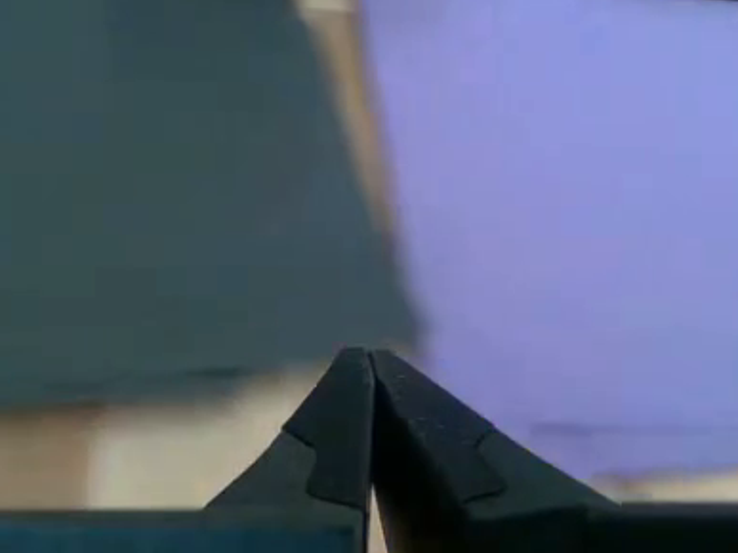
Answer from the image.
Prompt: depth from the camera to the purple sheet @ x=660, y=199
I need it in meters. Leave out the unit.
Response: 0.248

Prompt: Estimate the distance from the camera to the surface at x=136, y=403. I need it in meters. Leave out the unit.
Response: 0.154

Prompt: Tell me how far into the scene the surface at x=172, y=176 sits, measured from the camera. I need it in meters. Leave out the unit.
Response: 0.196

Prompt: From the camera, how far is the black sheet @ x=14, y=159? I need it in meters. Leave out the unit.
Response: 0.185

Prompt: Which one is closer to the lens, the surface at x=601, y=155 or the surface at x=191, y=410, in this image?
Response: surface at x=191, y=410

